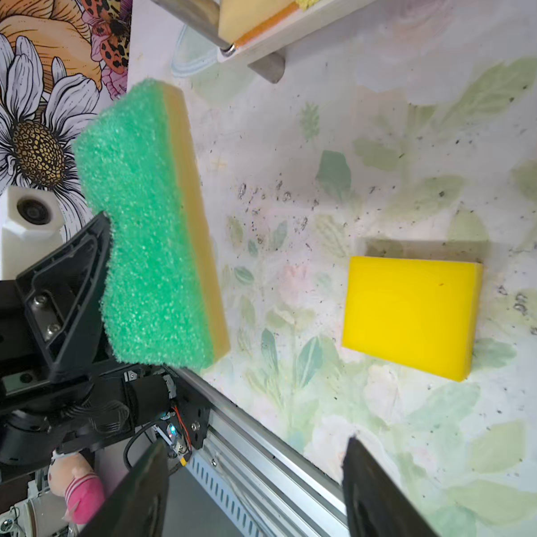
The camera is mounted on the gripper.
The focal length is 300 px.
(1) Calculate the end-effector-frame translation, excluding approach, that aligns the gripper with the green-topped sponge at pixel (163, 312). Measure in millimeters. Roughly is fine. Use signs: + is right and down.
Solution: (-45, -12)
(2) How far would the fingers have to move in a straight line to touch the deep yellow sponge at pixel (411, 310)? Measure in millimeters. Roughly is fine.
Solution: 162
(3) How far does the hand have to reach forward to get level with the green-topped sponge at pixel (163, 312)? Measure in millimeters. Roughly is fine.
Solution: 58
